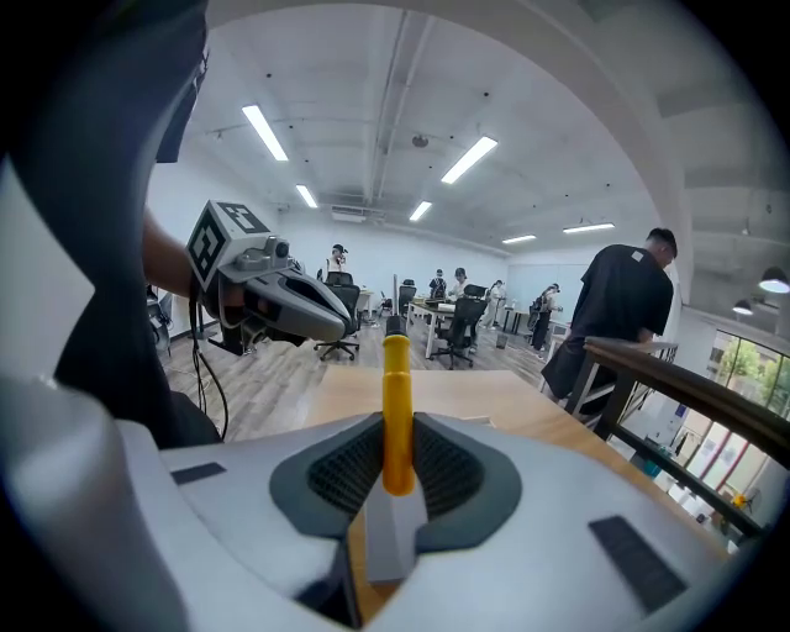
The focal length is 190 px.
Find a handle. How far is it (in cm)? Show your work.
Position in the image: (395, 409)
Opposite edges: (382, 415), (413, 414)
Apparent size = √((413 - 382)² + (415 - 414)²) = 31 px
Physical size ≈ 1.8 cm
Distance from the camera = focal length · physical size / apparent size = 190 · 1.8 / 31 = 11.0 cm
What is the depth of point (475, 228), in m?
5.307
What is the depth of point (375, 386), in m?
0.578
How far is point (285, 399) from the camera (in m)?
1.454
